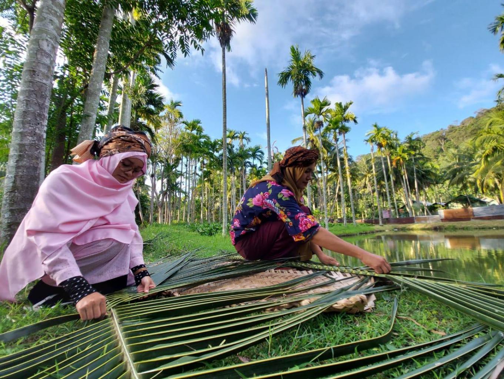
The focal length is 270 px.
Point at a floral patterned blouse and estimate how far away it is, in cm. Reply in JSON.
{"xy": [271, 210], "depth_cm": 129.3}
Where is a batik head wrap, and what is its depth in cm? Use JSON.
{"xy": [113, 144], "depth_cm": 104.2}
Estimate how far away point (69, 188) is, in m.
0.951
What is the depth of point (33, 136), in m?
1.557
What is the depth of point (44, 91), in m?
1.634
